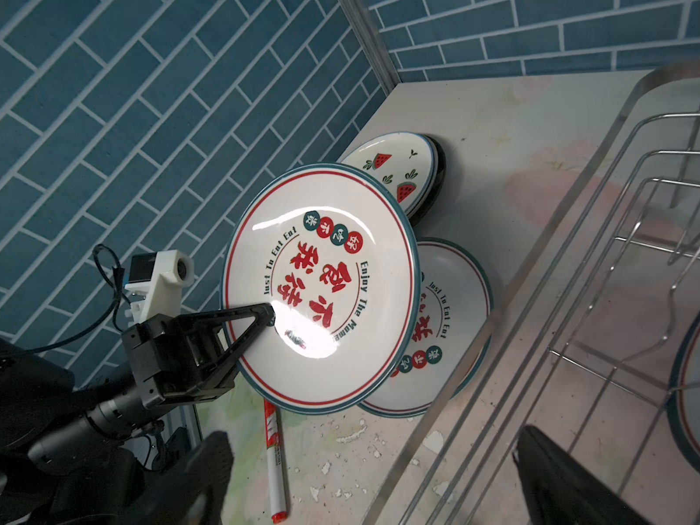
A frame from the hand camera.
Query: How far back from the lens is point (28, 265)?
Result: 49cm
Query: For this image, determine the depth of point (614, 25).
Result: 35cm
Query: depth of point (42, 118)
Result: 45cm
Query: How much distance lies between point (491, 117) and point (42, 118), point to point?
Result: 64cm
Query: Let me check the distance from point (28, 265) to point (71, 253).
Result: 5cm
